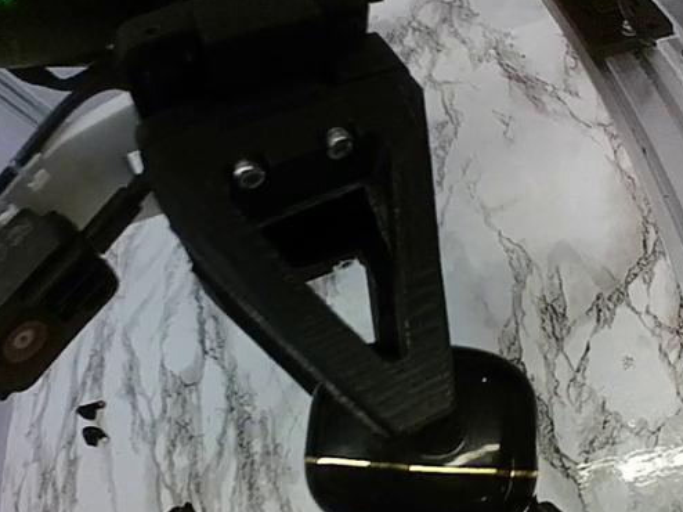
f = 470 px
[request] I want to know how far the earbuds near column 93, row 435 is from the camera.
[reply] The earbuds near column 93, row 435 lies at roughly 35.6 cm from the camera.
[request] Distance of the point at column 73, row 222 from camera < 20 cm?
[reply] Yep.
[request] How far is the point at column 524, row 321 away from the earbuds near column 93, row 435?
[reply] The earbuds near column 93, row 435 lies at a distance from the point at column 524, row 321 of about 36.6 cm.
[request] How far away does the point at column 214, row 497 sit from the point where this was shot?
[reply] In this image, the depth of the point at column 214, row 497 is roughly 26.9 cm.
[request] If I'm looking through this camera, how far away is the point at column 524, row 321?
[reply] The distance between the lens and the point at column 524, row 321 is 22.1 cm.
